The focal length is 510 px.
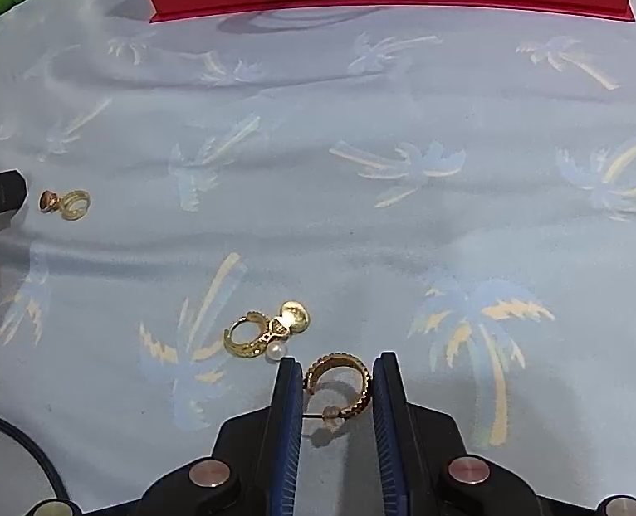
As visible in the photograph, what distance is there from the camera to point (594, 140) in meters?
0.18

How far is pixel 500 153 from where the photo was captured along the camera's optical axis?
184 millimetres

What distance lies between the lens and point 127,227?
19.7cm

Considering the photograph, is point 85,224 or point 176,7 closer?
point 85,224

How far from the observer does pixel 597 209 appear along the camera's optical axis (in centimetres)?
15.9

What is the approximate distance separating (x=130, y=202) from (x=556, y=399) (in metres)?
0.17

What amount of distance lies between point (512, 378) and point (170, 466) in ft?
0.32

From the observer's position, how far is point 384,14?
0.27 meters

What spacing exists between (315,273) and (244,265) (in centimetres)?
2.5

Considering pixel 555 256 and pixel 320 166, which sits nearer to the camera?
pixel 555 256

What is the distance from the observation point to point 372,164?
0.629 ft

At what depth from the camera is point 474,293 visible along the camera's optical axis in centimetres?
15.0

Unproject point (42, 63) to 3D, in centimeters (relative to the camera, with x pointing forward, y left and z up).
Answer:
(33.6, 21.3, 14.8)

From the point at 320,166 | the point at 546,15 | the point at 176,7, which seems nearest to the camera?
the point at 320,166

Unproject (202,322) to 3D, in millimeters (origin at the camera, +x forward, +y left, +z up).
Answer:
(162, 37, -21)

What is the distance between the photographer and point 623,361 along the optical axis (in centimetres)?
12.6

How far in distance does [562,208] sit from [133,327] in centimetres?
15.2

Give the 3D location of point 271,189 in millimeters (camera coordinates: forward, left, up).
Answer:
(194, 18, 26)

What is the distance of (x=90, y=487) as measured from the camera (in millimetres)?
133

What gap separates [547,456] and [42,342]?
171 millimetres

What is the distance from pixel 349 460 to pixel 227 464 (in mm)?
54

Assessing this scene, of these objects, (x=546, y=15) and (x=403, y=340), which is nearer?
(x=403, y=340)

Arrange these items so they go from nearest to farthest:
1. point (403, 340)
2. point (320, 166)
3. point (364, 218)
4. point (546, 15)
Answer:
point (403, 340) → point (364, 218) → point (320, 166) → point (546, 15)
